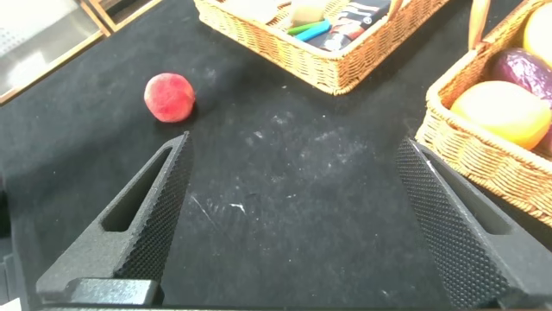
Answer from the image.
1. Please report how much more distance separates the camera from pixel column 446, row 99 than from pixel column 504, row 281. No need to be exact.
23 centimetres
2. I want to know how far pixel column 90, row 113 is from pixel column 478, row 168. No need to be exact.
59 centimetres
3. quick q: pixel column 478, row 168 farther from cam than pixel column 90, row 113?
nope
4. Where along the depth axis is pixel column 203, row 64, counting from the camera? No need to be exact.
50 centimetres
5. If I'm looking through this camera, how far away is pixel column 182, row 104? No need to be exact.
40 centimetres
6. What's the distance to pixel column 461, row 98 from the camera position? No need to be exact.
26 centimetres
